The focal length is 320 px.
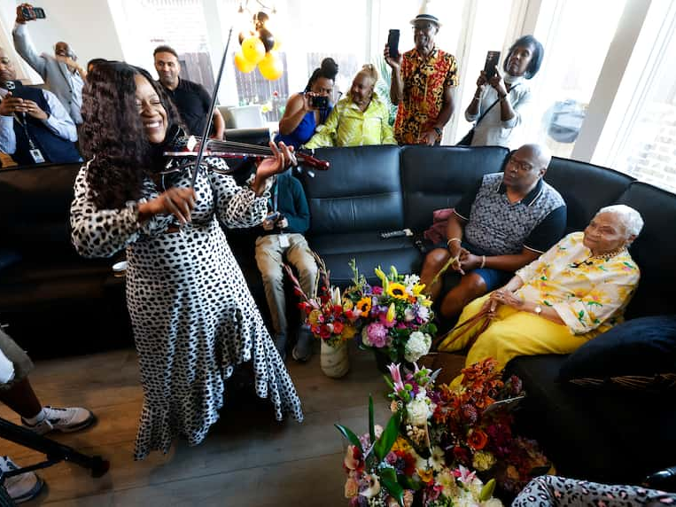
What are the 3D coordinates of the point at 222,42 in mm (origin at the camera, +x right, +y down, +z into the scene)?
(-1606, -2952, 4577)

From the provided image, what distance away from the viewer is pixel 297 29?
15.0 ft

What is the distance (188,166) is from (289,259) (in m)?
1.02

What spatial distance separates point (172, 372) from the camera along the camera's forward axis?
3.69 ft

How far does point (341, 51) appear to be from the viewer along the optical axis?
4.84m

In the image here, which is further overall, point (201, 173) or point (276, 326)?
point (276, 326)

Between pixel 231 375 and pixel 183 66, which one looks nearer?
pixel 231 375

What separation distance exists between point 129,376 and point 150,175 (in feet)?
4.42

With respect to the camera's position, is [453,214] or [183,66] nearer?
[453,214]

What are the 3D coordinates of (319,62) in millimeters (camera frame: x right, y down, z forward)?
(-270, -2864, 4849)

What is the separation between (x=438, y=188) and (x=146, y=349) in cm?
186

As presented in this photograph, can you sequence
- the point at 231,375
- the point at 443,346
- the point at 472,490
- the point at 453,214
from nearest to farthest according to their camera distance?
the point at 472,490, the point at 231,375, the point at 443,346, the point at 453,214

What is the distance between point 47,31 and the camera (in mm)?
4100

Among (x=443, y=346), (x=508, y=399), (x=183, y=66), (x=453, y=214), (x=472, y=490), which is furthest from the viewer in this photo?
(x=183, y=66)

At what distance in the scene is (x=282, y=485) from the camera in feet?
4.06

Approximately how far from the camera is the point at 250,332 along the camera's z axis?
1158 millimetres

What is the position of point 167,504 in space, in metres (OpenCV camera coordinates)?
(-0.62, 0.92, 1.21)

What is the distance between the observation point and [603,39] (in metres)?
2.03

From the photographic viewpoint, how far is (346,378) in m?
1.66

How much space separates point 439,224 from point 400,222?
293 millimetres

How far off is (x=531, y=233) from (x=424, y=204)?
2.31 ft

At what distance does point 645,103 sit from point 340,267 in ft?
6.54

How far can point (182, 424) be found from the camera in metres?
1.26
